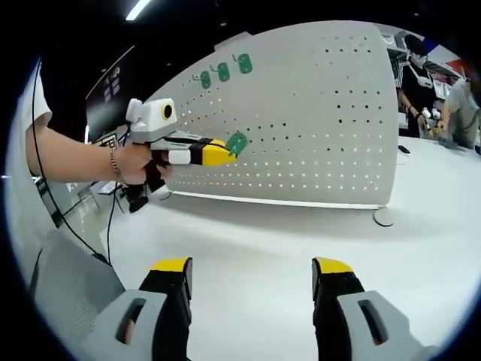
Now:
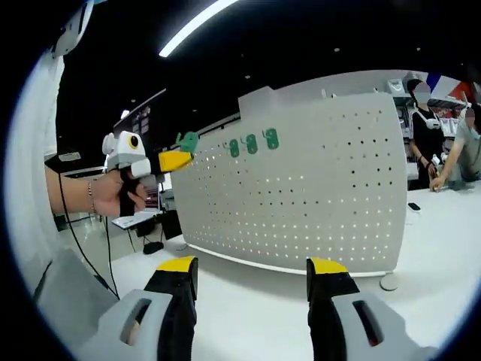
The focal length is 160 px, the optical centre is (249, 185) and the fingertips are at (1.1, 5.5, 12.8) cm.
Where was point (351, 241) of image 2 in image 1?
[339, 178]
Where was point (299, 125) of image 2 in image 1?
[274, 50]
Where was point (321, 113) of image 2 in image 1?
[299, 38]
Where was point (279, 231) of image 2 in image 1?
[262, 169]
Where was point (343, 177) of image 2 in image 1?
[327, 112]
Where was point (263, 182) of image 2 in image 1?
[240, 117]
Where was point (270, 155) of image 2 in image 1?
[243, 80]
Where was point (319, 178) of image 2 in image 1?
[301, 109]
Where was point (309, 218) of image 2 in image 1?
[292, 154]
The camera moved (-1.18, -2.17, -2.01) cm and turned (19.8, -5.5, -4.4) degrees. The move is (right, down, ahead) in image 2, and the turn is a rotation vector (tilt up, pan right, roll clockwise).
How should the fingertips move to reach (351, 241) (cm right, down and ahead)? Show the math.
In image 1: (339, 178)
Lens distortion: too large to triangulate
Depth: about 26.2 cm
Right of the camera: about 20.6 cm
Down from the camera: about 11.4 cm
From the fingertips = (right, down, depth) - fingertips = (20.6, 11.4, 26.2) - (1.1, 5.5, 12.8) = (19.5, 5.9, 13.4) cm
If I closed now, would that point be between the fingertips? no
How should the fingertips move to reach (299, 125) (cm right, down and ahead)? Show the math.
In image 1: (274, 50)
Lens distortion: too large to triangulate
Depth: about 29.0 cm
Right of the camera: about 9.8 cm
Down from the camera: about -11.7 cm
From the fingertips = (right, down, depth) - fingertips = (9.8, -11.7, 29.0) - (1.1, 5.5, 12.8) = (8.7, -17.2, 16.2) cm
If I closed now, would that point be between the fingertips? no
